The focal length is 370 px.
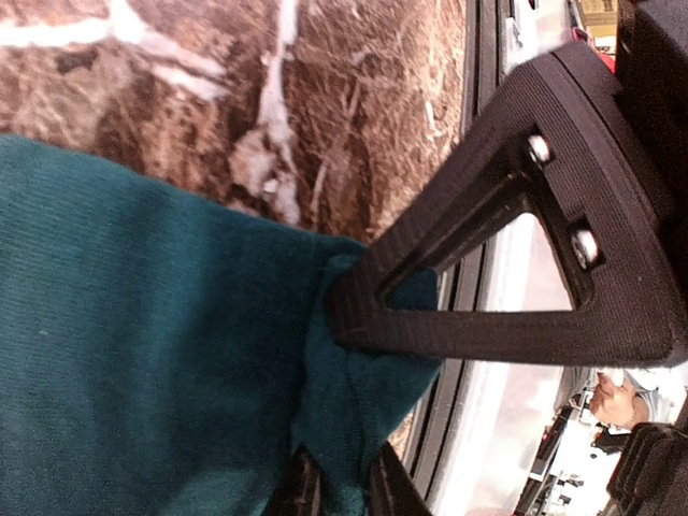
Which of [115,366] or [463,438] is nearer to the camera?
[115,366]

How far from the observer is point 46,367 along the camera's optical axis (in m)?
0.048

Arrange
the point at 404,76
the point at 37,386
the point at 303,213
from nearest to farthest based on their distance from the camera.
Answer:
the point at 37,386 → the point at 303,213 → the point at 404,76

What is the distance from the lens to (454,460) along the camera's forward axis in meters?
0.193

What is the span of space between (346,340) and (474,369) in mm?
139

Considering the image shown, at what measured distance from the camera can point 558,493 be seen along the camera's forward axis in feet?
7.230

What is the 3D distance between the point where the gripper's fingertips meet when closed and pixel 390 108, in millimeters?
106

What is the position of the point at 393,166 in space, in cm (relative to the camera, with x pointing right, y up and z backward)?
(1.9, 3.1, -11.8)

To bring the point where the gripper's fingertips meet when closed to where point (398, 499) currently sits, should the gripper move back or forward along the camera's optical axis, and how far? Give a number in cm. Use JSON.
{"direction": "back", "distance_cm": 3.1}

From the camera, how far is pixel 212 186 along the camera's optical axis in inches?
2.91

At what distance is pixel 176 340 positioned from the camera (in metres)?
0.068

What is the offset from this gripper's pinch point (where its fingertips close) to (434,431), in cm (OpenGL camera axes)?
(4.9, -3.6, -8.0)

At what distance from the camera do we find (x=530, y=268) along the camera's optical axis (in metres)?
0.248

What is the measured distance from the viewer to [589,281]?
0.054 m

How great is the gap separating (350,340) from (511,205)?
0.160 ft

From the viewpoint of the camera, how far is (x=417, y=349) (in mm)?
76

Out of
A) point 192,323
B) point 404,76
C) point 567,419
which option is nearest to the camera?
point 192,323

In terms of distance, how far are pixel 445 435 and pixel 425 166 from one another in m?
0.146

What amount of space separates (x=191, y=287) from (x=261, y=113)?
0.042m

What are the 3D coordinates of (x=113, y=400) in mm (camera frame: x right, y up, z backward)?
(-42, -27, -58)

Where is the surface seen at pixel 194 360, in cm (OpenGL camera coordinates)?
(-2.9, -2.1, -7.1)

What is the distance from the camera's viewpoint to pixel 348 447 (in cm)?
7.8

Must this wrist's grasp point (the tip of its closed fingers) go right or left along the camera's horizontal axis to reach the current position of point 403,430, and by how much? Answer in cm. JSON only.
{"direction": "right", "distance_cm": 2.8}

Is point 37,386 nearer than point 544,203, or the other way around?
point 37,386

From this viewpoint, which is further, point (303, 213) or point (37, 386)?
point (303, 213)

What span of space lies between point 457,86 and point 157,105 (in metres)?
0.133

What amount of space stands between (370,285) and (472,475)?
23.1cm
